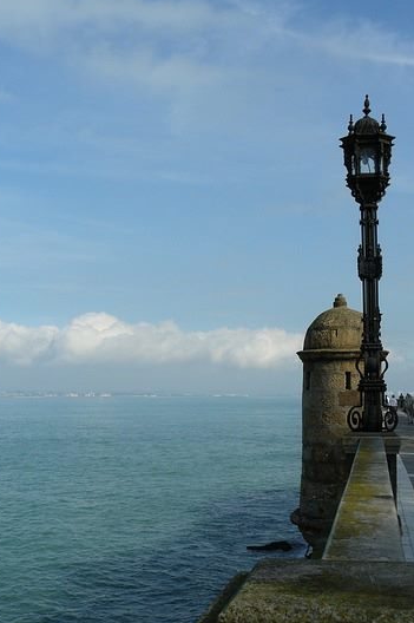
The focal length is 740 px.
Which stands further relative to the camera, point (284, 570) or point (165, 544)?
point (165, 544)

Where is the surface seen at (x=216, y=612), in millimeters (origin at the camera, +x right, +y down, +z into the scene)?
(35, 1130, 2755)

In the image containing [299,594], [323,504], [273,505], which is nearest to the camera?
[299,594]

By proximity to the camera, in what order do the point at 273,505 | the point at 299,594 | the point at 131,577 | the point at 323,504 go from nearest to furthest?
the point at 299,594 < the point at 323,504 < the point at 131,577 < the point at 273,505

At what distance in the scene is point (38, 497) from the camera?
40257 millimetres

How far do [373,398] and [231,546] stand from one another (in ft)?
51.3

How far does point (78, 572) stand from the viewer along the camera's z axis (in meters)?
23.8

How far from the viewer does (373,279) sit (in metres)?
12.6

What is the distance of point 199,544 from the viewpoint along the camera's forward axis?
27.1 m

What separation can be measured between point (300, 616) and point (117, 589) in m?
20.5

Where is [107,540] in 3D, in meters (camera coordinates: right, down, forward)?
(-3.81, 8.83, 28.37)

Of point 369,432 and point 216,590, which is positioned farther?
point 216,590

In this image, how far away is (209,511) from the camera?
34.8m

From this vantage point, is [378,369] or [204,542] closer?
[378,369]

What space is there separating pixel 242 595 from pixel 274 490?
1622 inches

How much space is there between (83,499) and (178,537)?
1225cm

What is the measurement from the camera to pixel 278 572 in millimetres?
3199

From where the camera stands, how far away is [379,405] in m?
12.2

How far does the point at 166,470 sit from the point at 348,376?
120ft

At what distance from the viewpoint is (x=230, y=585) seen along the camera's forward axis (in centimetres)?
312

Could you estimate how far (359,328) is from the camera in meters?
19.5

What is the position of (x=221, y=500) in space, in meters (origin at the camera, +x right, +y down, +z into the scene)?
(0.73, 9.82, 38.22)

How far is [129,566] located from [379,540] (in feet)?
67.7
